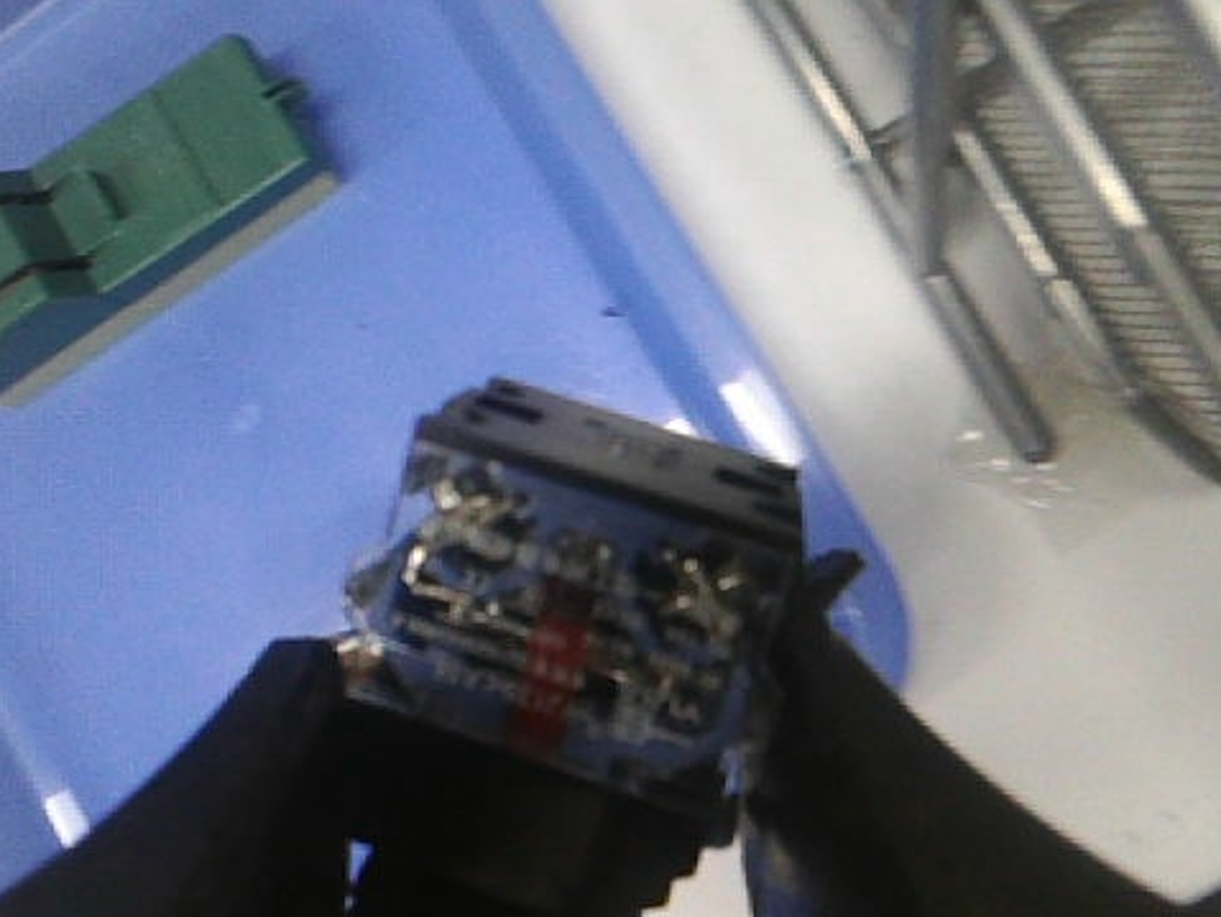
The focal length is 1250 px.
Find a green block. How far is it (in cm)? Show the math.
Position in the image: (44, 259)
Edges: (68, 143), (172, 297)
Span in pixels = sqrt((172 - 68)^2 + (297 - 143)^2) = 186 px
Real span ≈ 4.9 cm
Depth = focal length * real span / span in pixels = 1250 * 4.9 / 186 = 32.9 cm
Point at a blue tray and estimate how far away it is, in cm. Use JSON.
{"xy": [26, 591], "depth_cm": 37.2}
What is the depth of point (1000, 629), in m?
0.333
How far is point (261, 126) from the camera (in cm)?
33.9
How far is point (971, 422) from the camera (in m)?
0.337
